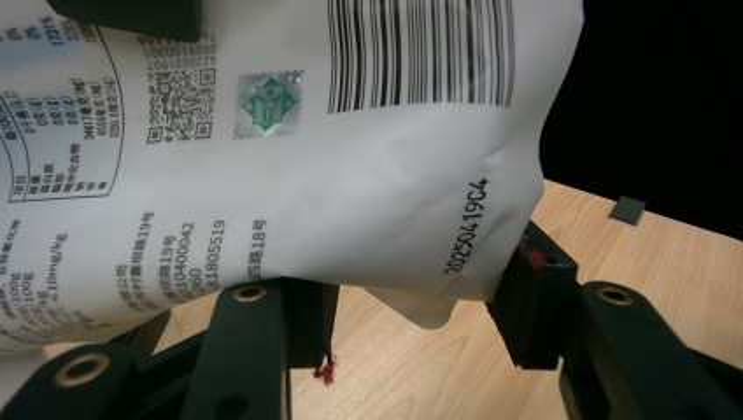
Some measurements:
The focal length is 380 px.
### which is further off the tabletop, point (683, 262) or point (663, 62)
Point (663, 62) is higher.

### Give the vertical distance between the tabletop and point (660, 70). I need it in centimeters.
It's 8.3 cm up.

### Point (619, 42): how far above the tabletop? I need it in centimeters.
It's 10.8 cm up.

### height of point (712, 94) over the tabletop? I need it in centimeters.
Its height is 6.7 cm.

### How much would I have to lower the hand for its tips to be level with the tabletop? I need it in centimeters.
The drop is 11.1 cm.

